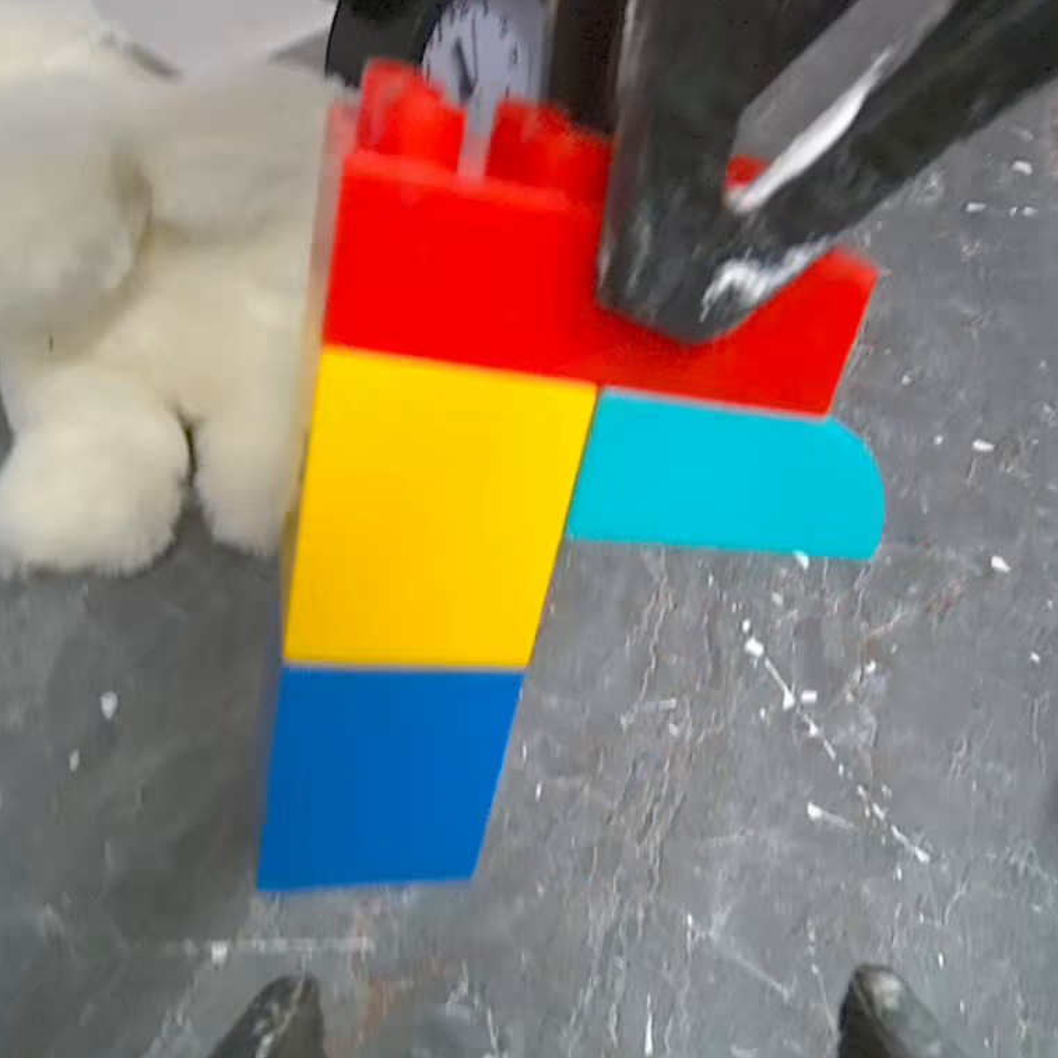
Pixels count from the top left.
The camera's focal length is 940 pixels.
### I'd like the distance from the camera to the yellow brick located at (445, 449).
It's roughly 10.3cm from the lens.

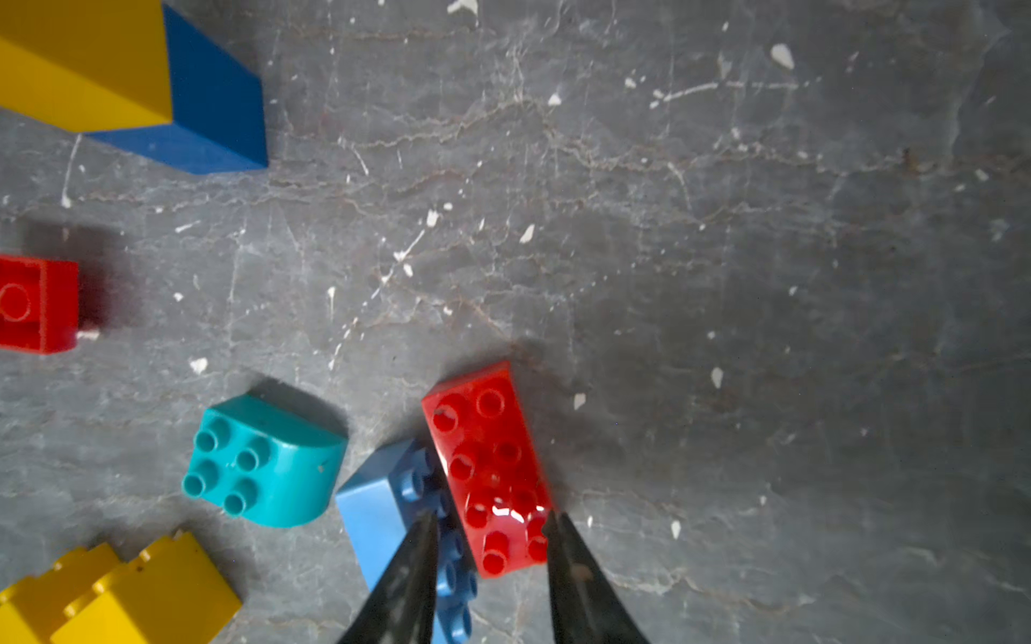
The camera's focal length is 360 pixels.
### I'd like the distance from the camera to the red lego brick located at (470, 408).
It's roughly 12.3cm from the lens.

